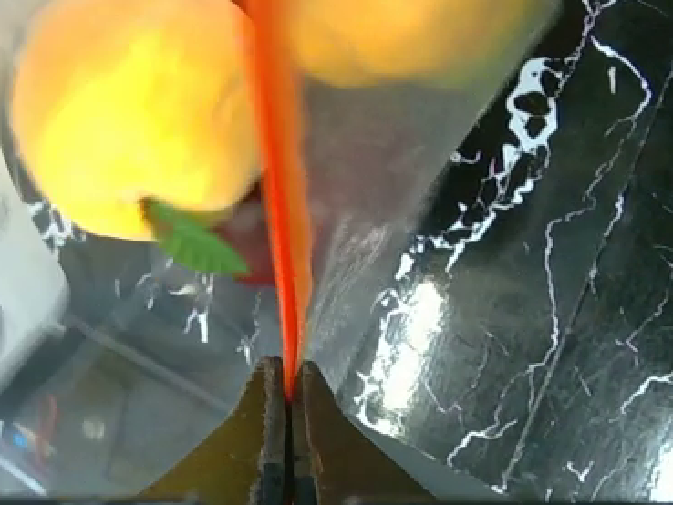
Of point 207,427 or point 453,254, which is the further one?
point 207,427

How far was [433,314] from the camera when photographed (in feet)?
1.197

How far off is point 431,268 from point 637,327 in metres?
0.099

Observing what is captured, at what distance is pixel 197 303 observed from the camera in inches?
17.05

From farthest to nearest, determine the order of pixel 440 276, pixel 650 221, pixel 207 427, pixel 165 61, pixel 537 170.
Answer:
1. pixel 207 427
2. pixel 440 276
3. pixel 537 170
4. pixel 650 221
5. pixel 165 61

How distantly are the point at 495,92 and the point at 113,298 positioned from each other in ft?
0.893

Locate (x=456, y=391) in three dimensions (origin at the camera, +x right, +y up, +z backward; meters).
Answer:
(0.060, -0.070, -0.360)

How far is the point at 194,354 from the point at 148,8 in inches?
10.97

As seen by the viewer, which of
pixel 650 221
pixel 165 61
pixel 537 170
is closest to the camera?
pixel 165 61

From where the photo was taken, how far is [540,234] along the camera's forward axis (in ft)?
1.117

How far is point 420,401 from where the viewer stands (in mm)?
369

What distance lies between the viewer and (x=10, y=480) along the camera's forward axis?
514 mm

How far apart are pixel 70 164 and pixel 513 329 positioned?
0.753 feet

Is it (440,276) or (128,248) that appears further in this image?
(128,248)

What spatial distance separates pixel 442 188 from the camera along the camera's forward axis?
1.189 feet

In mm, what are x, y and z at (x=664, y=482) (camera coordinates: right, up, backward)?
(145, -101, -317)

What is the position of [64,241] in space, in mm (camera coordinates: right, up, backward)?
(-188, 8, -485)

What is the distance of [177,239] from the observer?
205mm

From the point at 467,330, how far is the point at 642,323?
0.079m

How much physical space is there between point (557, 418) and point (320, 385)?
24.4 cm

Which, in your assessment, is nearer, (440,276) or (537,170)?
(537,170)

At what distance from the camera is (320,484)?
0.082 meters

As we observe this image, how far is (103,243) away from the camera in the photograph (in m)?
0.469
